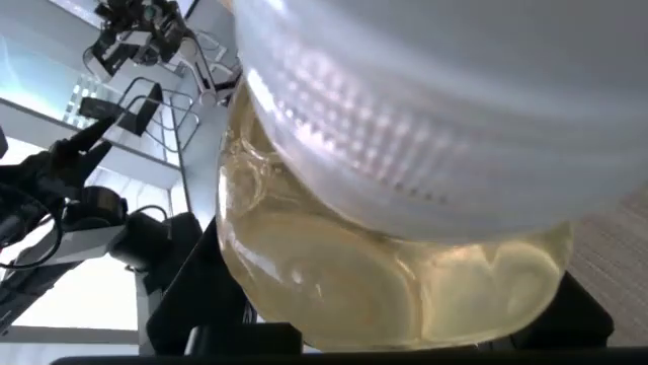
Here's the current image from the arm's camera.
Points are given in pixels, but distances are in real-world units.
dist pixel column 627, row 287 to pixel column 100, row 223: 2.1 ft.
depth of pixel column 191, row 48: 5.9 ft.
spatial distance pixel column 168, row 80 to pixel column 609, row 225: 12.1 ft.
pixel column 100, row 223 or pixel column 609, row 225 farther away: Pixel column 100, row 223.
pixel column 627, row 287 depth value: 0.8 ft.
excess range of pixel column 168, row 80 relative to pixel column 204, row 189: 2.6 ft.
